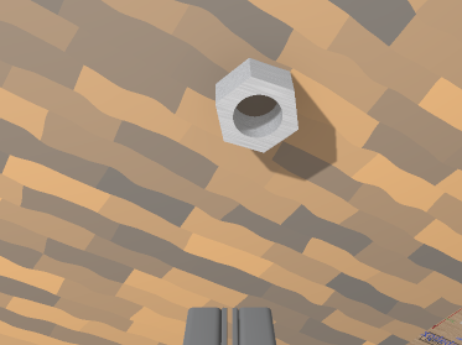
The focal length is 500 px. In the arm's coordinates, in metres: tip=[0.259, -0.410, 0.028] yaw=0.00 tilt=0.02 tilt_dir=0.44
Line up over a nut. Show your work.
Nut: pixel (261, 125)
Spot straight below the gripper: (226, 126)
Offset right in the picture: about 0.013 m
Offset up in the picture: about -0.004 m
Picture right, in the arm's axes = (cos(yaw), sin(yaw)) = (cos(0.00), sin(0.00)) = (1.000, 0.000)
Picture up, in the arm's axes = (-sin(yaw), cos(yaw)) = (0.000, 1.000)
Move = offset right * picture right + offset up * picture up = 0.013 * (1.000, 0.000) + (-0.004) * (0.000, 1.000) = (0.013, -0.004) m
Goal = tip + move = (0.259, -0.410) + (0.013, -0.004) = (0.272, -0.414) m
Length of the move = sqrt(0.013^2 + (-0.004)^2) = 0.014 m
Lined up to begin with (within 0.02 m)? 0.014 < 0.02, so yes
